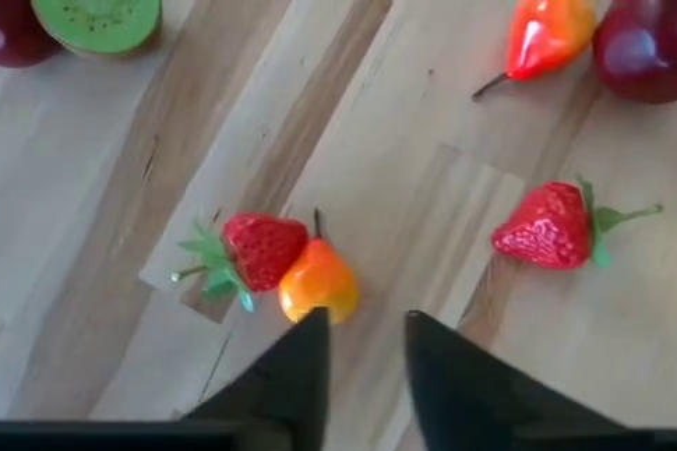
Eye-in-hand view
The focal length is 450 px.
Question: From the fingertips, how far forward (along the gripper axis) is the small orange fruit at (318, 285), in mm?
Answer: ~54mm.

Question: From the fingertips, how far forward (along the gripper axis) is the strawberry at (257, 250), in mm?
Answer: ~63mm.

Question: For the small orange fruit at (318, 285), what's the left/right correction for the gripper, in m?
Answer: 0.012m left.

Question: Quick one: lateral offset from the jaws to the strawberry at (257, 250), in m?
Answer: 0.035m left.

